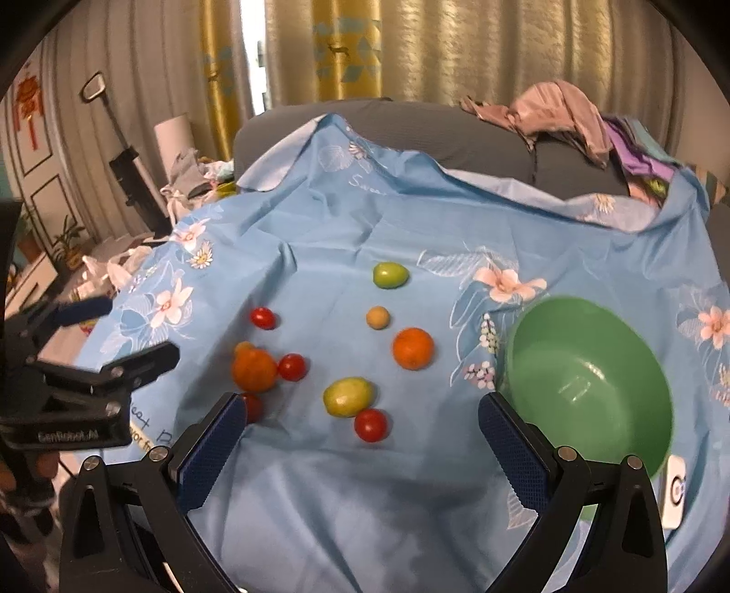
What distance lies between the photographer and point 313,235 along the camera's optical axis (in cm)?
41.3

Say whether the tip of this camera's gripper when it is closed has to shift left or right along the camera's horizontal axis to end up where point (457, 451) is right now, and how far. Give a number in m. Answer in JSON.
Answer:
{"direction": "right", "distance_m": 0.075}

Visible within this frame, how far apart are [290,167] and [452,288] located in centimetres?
50.2

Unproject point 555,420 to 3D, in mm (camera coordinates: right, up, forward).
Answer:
(192, -107, 219)

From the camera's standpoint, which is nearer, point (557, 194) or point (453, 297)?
point (453, 297)

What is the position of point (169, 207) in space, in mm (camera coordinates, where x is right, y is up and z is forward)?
(-563, 306, 627)

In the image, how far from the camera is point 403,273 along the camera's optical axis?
0.35 m

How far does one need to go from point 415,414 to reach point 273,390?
0.14 m

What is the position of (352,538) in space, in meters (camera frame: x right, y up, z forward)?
(-0.009, -0.172, 0.164)

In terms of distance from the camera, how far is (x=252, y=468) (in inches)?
7.39

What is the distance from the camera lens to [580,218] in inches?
17.65

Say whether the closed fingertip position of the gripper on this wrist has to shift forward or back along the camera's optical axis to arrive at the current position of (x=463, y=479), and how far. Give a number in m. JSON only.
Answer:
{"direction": "forward", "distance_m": 0.046}

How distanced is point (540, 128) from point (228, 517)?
0.80 metres

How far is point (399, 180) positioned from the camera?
54.4 cm

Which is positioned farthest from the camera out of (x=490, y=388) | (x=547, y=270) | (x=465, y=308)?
(x=547, y=270)

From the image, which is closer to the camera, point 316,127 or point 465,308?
point 465,308

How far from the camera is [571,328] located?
25.3cm

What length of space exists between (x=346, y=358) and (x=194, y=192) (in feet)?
2.21

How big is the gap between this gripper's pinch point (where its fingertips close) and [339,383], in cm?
11.6

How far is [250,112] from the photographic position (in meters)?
0.83

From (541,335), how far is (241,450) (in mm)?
313

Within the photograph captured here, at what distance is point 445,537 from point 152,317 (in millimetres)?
448

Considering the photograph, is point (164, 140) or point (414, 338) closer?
point (414, 338)

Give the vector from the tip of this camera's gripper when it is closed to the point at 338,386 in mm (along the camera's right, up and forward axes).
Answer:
(-23, -27, 108)

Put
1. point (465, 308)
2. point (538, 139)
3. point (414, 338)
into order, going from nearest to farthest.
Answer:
point (414, 338) → point (465, 308) → point (538, 139)

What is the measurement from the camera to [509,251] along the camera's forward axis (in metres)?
0.40

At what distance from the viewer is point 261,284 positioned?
13.36 inches
